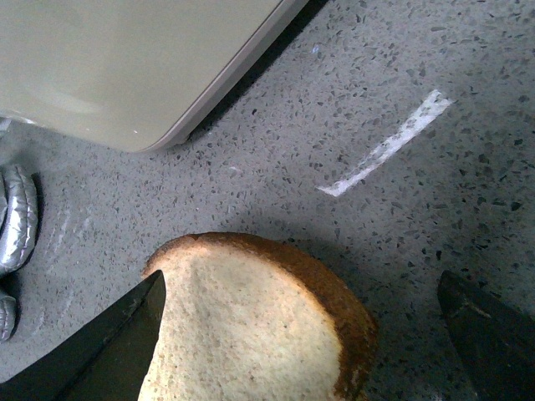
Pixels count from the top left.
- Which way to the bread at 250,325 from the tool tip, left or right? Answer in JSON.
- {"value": "left"}
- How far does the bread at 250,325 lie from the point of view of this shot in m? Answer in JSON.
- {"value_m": 0.100}
